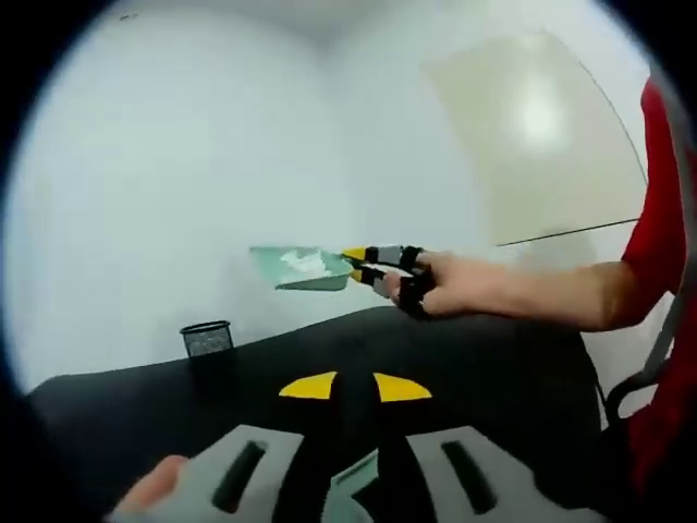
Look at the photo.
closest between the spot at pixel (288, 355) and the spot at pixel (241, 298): spot at pixel (288, 355)
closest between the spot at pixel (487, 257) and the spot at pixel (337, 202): spot at pixel (487, 257)
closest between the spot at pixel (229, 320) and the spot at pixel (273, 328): spot at pixel (229, 320)
